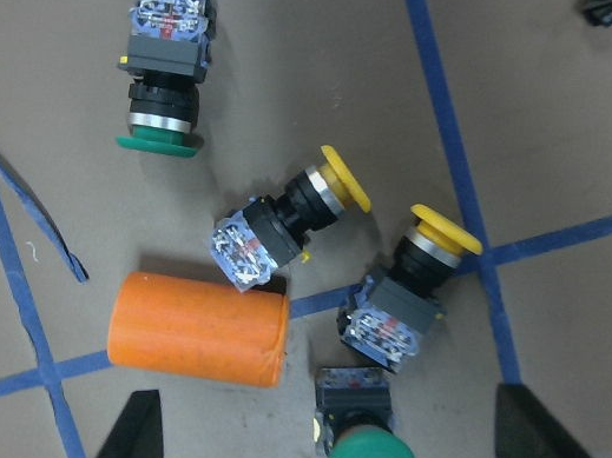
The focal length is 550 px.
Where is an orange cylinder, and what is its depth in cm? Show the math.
Location: (177, 325)
Endpoints: (112, 315), (284, 342)
Size in pixels = sqrt((284 - 112)**2 + (342 - 315)**2) = 174 px
Physical size ~ 8.0 cm
Distance from the camera = focal length * physical size / size in pixels = 550 * 8.0 / 174 = 25.3 cm
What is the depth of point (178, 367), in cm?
25.3
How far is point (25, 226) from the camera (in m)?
0.29
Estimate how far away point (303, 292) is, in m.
0.29
